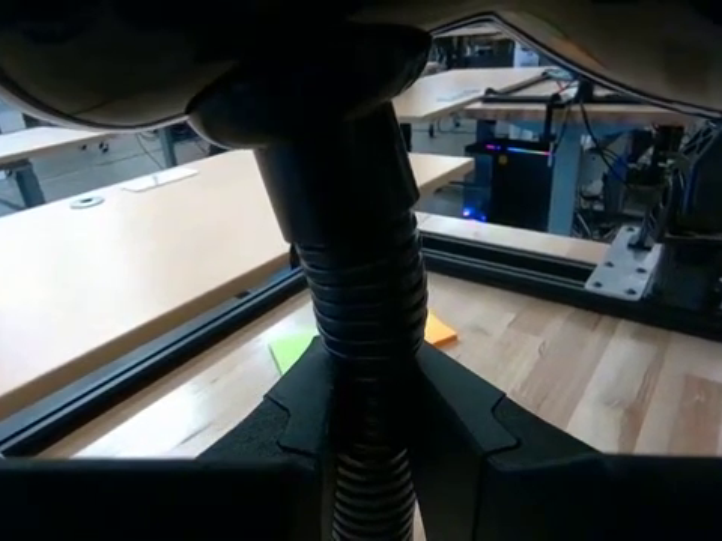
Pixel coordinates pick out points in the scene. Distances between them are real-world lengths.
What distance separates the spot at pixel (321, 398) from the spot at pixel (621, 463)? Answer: ~4.4 centimetres
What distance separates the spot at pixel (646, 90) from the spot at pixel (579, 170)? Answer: ~206.6 centimetres
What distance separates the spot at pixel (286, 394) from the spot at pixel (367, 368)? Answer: ~1.8 centimetres
